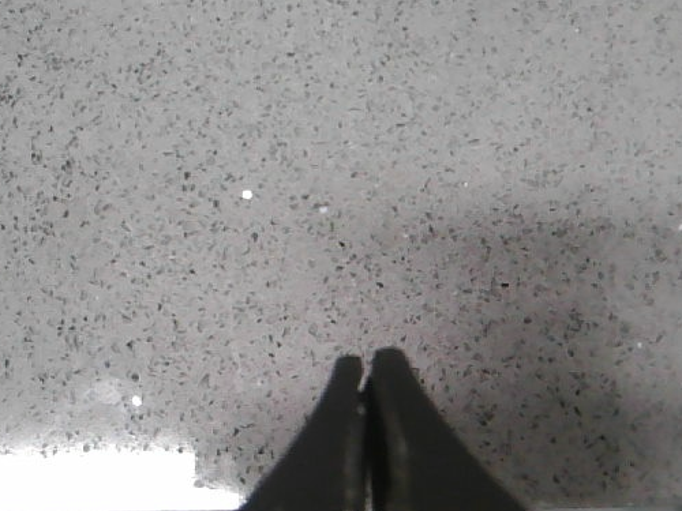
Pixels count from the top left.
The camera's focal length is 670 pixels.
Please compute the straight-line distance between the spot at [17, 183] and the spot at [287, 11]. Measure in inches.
approx. 4.6 inches
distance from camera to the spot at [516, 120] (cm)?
approx. 25.0 centimetres
